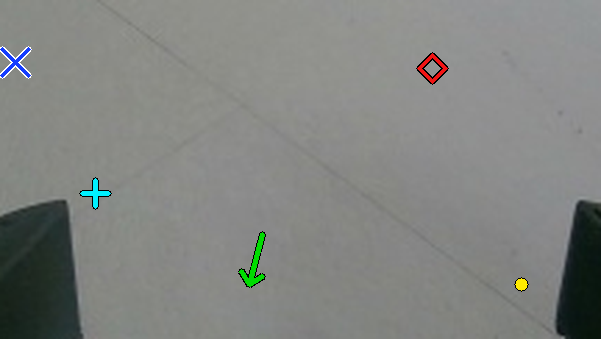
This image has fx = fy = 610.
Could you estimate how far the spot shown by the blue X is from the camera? 205mm.
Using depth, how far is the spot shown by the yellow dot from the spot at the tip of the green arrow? 72mm.
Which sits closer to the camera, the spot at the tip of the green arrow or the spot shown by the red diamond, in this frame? The spot at the tip of the green arrow.
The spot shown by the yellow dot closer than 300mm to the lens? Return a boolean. True
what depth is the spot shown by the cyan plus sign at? 171mm.
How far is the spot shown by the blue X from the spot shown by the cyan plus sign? 68mm.
